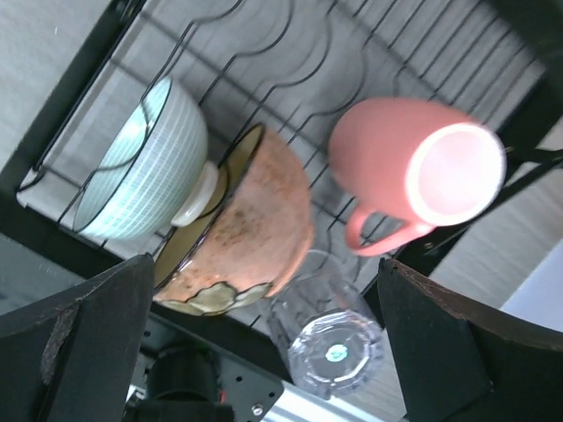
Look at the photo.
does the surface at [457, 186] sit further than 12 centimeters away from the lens Yep.
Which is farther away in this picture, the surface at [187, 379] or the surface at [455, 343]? The surface at [187, 379].
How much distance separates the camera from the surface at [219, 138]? Roughly 30.3 centimeters.
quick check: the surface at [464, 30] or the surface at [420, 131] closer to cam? The surface at [420, 131].
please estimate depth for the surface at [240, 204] Roughly 18.4 centimeters.
